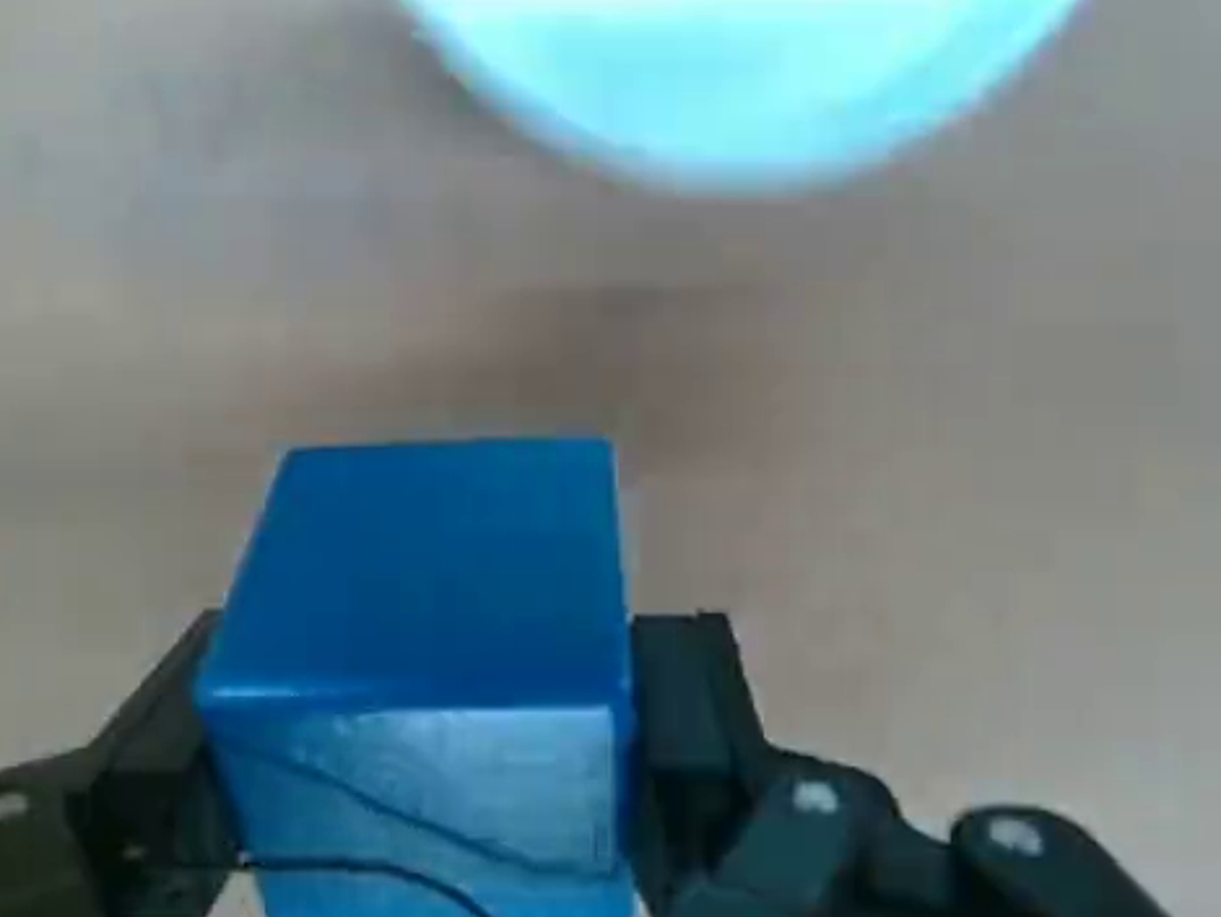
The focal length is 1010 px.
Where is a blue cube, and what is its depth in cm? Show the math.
Pixel: (414, 684)
Edges: (198, 685), (629, 685)
Size in pixels = 629 - 198 = 431 px
Physical size: about 4.7 cm
Distance = focal length * physical size / size in pixels = 1010 * 4.7 / 431 = 11.0 cm
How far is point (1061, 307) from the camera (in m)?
0.286
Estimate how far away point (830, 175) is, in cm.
27.1
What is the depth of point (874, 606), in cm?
31.9
